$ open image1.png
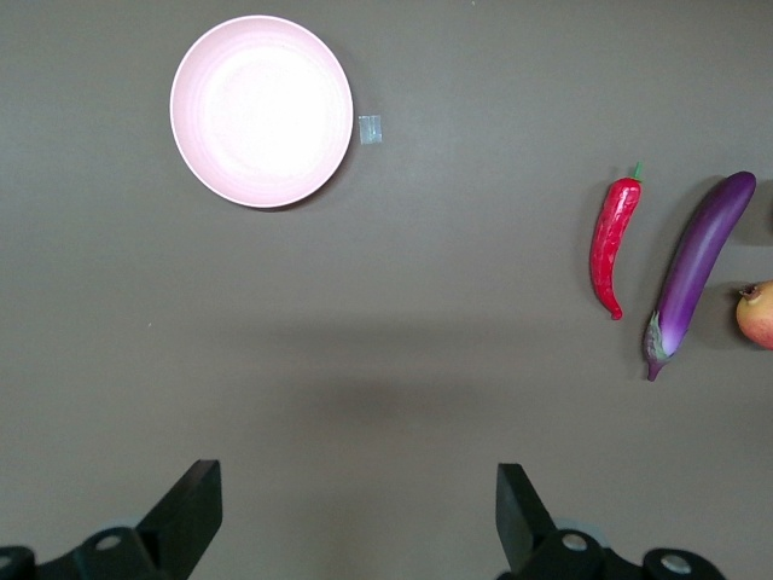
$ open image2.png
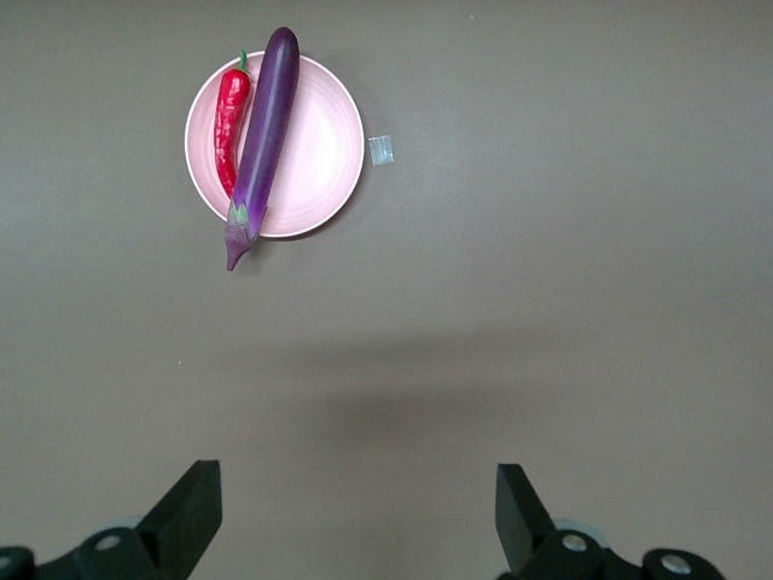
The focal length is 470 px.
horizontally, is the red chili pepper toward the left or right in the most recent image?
left
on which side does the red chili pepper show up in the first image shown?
right
